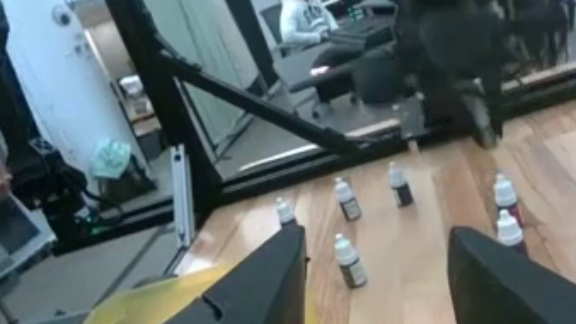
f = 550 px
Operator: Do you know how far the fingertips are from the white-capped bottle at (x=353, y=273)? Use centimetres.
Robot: About 38.1 cm from the white-capped bottle at (x=353, y=273).
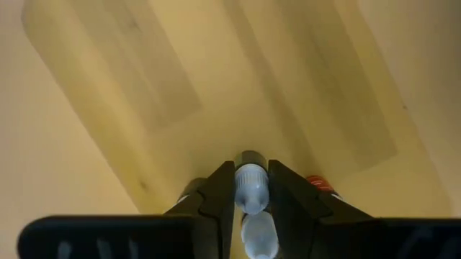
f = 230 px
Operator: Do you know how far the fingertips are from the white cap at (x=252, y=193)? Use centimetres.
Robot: About 2.1 cm from the white cap at (x=252, y=193).
